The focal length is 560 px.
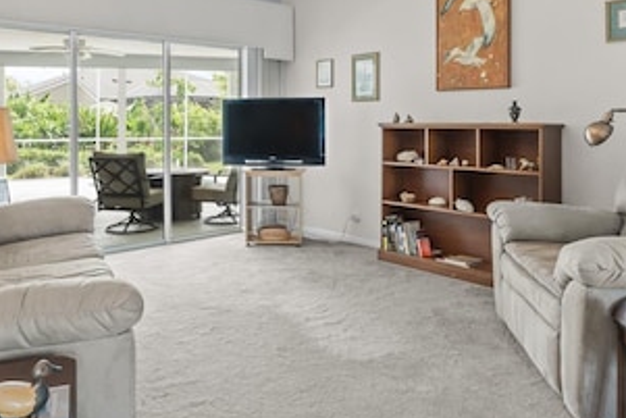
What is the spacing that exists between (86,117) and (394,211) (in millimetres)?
2805

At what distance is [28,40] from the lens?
4.27 metres

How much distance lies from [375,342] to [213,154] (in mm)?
3142

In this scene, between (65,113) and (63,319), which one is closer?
(63,319)

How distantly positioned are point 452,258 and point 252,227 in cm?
191

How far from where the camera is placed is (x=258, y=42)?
553 centimetres

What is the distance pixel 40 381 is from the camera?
52.1 inches

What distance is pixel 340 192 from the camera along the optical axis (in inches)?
219

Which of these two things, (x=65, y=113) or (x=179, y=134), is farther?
(x=179, y=134)

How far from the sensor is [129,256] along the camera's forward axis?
4833mm

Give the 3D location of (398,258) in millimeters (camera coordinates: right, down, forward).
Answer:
(667, 365, 4651)

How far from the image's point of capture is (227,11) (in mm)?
5264

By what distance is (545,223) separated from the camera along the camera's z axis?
3.14m

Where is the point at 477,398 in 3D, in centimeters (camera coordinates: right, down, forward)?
(68, 77, 255)

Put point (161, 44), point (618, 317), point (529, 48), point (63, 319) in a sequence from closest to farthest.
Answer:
point (63, 319)
point (618, 317)
point (529, 48)
point (161, 44)

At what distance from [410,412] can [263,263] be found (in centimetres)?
245

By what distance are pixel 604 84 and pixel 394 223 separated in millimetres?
1850

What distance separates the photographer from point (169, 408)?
2.41 m

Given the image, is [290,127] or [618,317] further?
[290,127]

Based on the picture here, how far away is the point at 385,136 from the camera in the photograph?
15.7ft

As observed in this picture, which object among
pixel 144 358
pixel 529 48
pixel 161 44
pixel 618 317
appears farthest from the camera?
pixel 161 44

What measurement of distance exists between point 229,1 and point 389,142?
2.14 m

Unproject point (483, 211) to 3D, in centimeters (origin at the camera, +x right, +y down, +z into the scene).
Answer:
(130, -2, 446)
